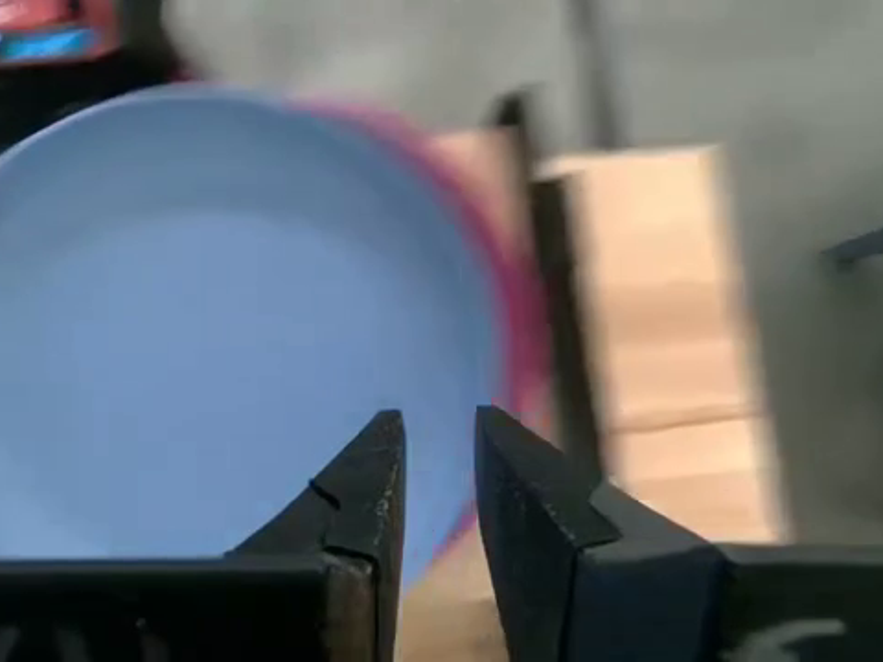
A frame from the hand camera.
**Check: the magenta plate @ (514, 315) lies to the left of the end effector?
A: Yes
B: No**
B

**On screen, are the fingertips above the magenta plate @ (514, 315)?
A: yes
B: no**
B

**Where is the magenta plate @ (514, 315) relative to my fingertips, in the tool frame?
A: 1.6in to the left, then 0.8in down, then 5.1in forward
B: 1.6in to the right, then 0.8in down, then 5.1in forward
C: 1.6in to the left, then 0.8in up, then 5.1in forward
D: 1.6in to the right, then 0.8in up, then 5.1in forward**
B

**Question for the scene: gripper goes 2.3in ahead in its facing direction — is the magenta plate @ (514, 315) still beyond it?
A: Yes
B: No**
A

